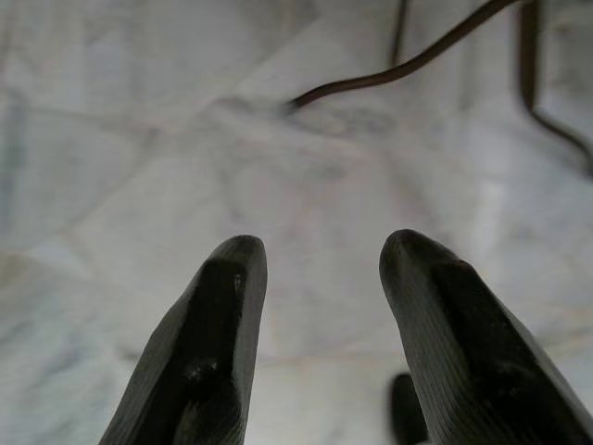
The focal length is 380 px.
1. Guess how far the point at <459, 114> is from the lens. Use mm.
approximately 833 mm
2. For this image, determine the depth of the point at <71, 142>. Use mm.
approximately 833 mm
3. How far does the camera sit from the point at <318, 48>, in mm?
approximately 875 mm
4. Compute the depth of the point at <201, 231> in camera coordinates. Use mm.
approximately 784 mm
